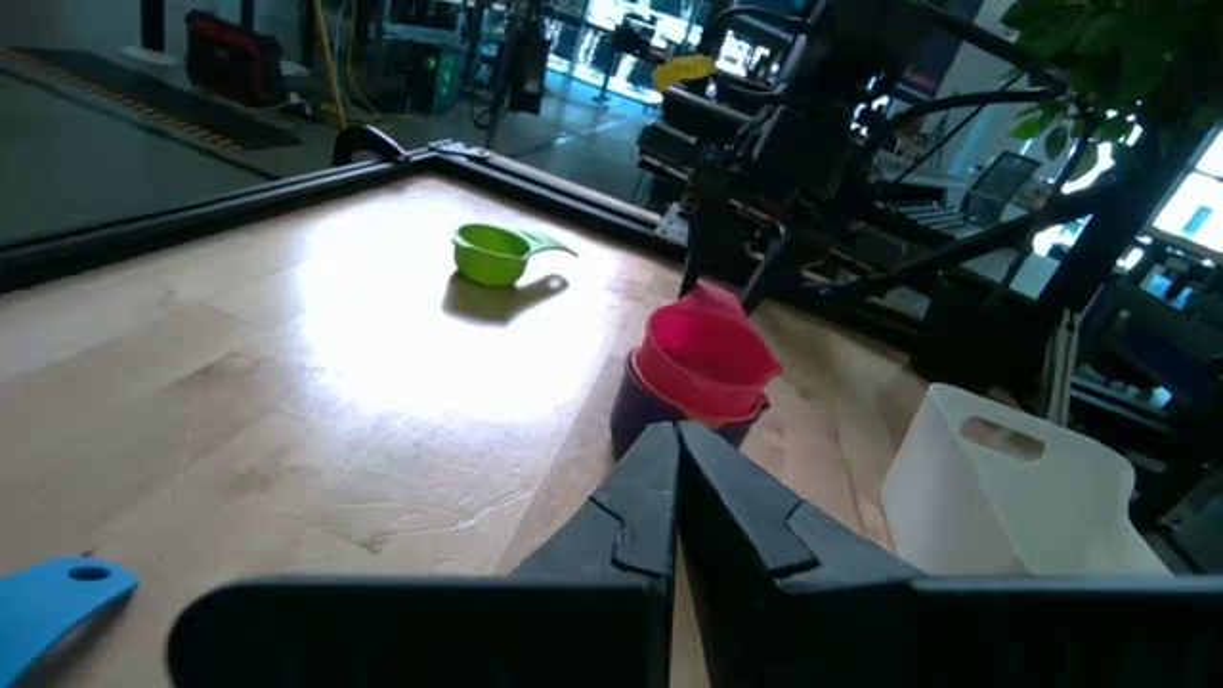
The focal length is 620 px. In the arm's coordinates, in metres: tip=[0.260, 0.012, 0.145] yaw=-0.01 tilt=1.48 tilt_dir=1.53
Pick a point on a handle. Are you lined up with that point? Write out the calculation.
Handle: at (62, 591)
Going straight down, the gripper lands: below the picture
Offset right in the picture ≈ -0.153 m
Offset up in the picture ≈ 0.054 m
Picture right, in the arm's axes = (cos(yaw), sin(yaw)) = (cos(-0.01), sin(-0.01)) = (1.000, -0.010)
Picture up, in the arm's axes = (-sin(yaw), cos(yaw)) = (0.010, 1.000)
Move = offset right · picture right + offset up · picture up = -0.153 · (1.000, -0.010) + 0.054 · (0.010, 1.000) = (-0.152, 0.056) m
Goal = tip + move = (0.260, 0.012) + (-0.152, 0.056) = (0.108, 0.068) m
Length of the move = √((-0.152)² + 0.056²) = 0.162 m
Lined up (within 0.02 m)? 0.162 ≥ 0.02, so no
